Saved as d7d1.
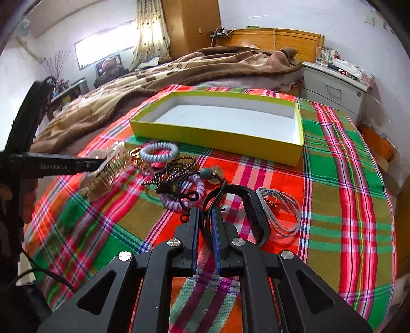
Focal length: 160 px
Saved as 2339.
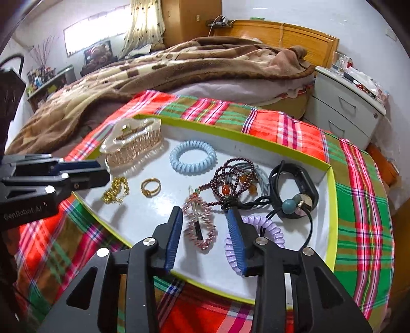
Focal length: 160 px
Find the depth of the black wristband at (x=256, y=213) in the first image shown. 4.5 inches
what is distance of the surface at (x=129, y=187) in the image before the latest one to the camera 7.4 inches
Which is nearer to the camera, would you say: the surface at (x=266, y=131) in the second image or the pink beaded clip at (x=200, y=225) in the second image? The pink beaded clip at (x=200, y=225) in the second image
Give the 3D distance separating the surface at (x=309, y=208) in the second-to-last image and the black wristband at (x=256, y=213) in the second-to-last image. 2.9 inches
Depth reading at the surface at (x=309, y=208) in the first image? 5.4 inches
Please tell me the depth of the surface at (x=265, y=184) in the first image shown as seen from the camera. 6.6 inches
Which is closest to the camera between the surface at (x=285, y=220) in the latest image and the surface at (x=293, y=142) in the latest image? The surface at (x=285, y=220) in the latest image
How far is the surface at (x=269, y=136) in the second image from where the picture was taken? 8.1 inches
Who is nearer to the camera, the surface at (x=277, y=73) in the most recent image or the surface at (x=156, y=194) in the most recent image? The surface at (x=156, y=194) in the most recent image
